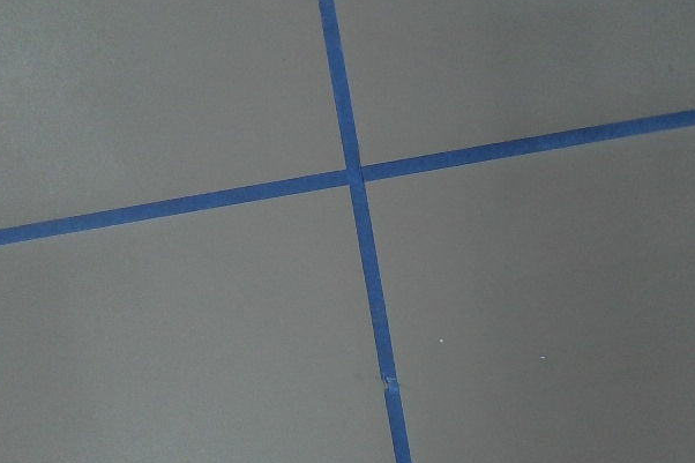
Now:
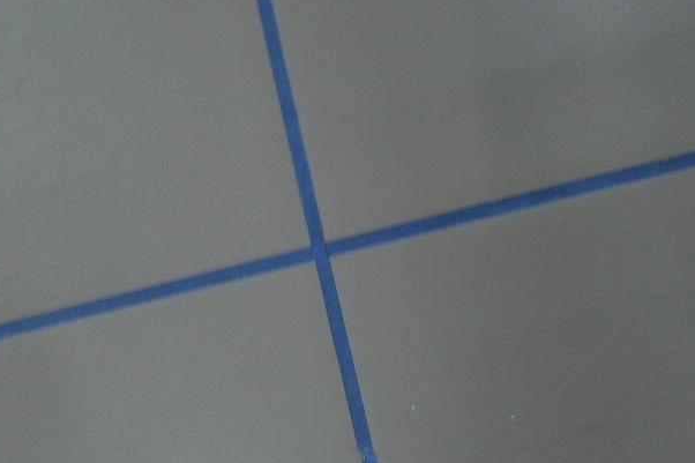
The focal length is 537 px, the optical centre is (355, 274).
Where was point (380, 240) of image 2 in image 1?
[419, 167]
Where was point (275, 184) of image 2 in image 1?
[313, 100]
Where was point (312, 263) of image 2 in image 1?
[346, 187]
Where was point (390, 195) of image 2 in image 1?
[433, 121]
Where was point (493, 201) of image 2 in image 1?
[540, 135]
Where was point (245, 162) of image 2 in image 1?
[283, 74]
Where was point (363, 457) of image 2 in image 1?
[385, 387]
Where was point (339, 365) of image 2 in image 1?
[367, 294]
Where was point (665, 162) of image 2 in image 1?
out of view
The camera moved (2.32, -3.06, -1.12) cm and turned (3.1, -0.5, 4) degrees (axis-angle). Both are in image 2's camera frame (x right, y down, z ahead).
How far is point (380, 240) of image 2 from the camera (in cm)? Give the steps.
Same point in image 1: (419, 167)
Lens distortion: small
With the camera's turn undone = (419, 167) rotated by (-3.1, 0.5, -4) degrees = (417, 192)
Parallax in y = 192 - 240 = -48 px
Pixels from centre = 192 - 274 = -82 px
Depth = (focal length * move down - pixels from centre * move ahead) / parallax = (537 * (-3.06) - (-82) * (-1.12)) / (-48) = (-1643.22 - 91.84) / (-48) = -1735.06 / (-48) = 36.1 cm
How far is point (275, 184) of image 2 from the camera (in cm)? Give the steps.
Same point in image 1: (313, 100)
Lens distortion: small
With the camera's turn undone = (313, 100) rotated by (-3.1, 0.5, -4) degrees = (307, 135)
Parallax in y = 135 - 184 = -49 px
Pixels from centre = 135 - 274 = -139 px
Depth = (focal length * move down - pixels from centre * move ahead) / parallax = (537 * (-3.06) - (-139) * (-1.12)) / (-49) = (-1643.22 - 155.68) / (-49) = -1798.9 / (-49) = 36.7 cm
